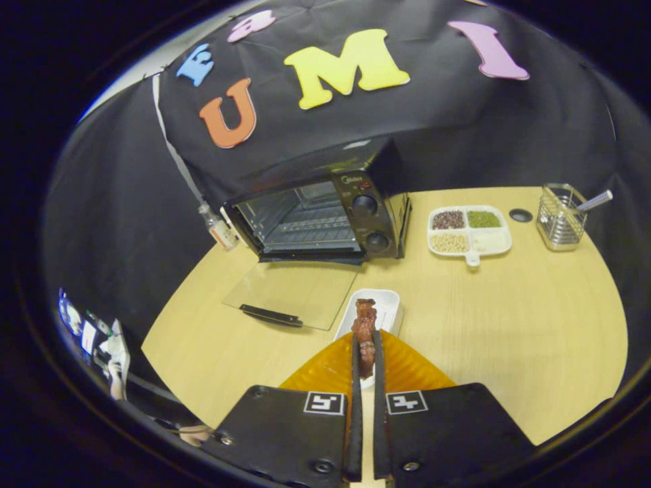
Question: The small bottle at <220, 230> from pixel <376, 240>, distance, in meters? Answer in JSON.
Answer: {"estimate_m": 0.540}

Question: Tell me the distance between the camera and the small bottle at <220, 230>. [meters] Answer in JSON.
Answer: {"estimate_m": 0.656}

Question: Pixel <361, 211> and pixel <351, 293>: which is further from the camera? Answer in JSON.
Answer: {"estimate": "pixel <351, 293>"}

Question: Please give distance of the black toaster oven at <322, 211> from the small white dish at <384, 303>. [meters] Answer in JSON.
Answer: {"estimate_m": 0.328}

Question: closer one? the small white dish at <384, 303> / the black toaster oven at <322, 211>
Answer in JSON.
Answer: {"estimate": "small white dish"}

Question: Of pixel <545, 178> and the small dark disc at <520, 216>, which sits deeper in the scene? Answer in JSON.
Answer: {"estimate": "pixel <545, 178>"}

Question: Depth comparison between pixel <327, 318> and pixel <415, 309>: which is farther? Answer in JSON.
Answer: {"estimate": "pixel <327, 318>"}

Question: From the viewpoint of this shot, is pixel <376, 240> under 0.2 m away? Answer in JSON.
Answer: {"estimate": false}

